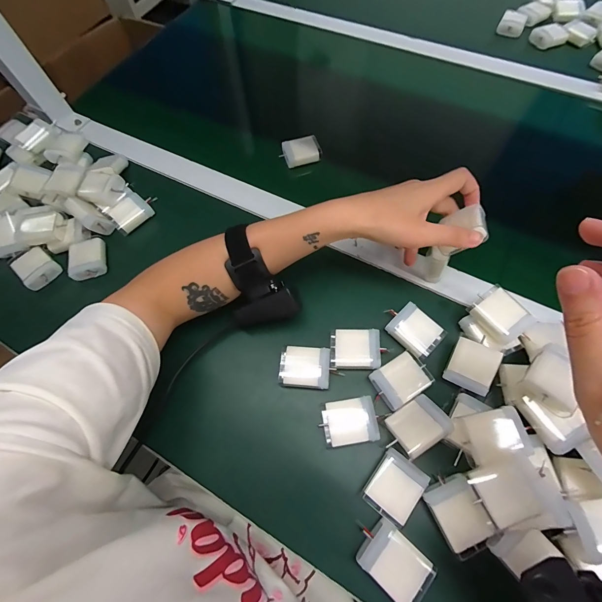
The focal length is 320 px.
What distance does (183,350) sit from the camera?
348 mm

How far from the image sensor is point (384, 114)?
5.601 ft

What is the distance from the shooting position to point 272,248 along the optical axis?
300mm

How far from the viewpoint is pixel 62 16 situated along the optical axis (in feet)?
3.661

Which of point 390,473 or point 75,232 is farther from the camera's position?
point 75,232

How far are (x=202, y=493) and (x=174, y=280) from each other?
278 millimetres

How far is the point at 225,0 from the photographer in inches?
26.63

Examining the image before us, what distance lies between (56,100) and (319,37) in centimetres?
143.8

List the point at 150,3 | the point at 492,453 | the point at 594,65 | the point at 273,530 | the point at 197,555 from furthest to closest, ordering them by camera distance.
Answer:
the point at 150,3, the point at 594,65, the point at 273,530, the point at 492,453, the point at 197,555

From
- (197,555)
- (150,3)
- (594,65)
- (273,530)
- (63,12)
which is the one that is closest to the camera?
(197,555)

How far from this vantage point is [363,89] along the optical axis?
1.647 metres

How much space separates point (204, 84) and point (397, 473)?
0.919m

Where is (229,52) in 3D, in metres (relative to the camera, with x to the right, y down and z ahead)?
(-0.177, -0.616, 0.791)

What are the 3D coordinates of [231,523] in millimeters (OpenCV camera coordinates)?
(-79, 251, 359)

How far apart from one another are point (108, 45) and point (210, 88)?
17.95 inches

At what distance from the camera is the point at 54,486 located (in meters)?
0.185

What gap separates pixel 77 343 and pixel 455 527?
13.09 inches

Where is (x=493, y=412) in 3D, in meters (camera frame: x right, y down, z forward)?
(0.172, 0.100, 0.285)

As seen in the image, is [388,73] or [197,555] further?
[388,73]

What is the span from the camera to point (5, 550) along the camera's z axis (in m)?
0.145

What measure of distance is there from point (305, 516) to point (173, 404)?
170 millimetres

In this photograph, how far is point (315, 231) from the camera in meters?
0.293

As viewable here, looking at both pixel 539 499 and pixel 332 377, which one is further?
pixel 332 377
